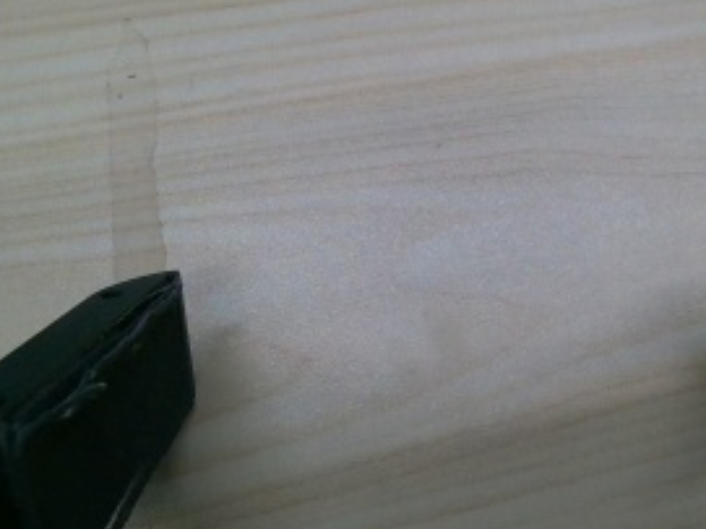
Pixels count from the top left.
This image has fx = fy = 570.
Q1. Give the depth of pixel [618, 306] relative to the camera.
A1. Roughly 9.8 cm.

Q2. Can you tell how far pixel [69, 332] is from the camera?
A2. I'd say 7.3 cm.

Q3. Tell me the distance between the camera and pixel [303, 449].
A3. 9.6 cm.

Q4. Along the viewing direction, how far away is pixel [6, 311]?
A4. Roughly 11.0 cm from the viewpoint.

Q5. What's the camera's distance to pixel [199, 105]?
A5. Around 12.1 cm.

Q6. depth of pixel [465, 126]
A6. The camera is 11.3 cm from pixel [465, 126].

Q7. For the log: distance between pixel [704, 446] and pixel [618, 306]?
A7. Around 2.7 cm, point to point.

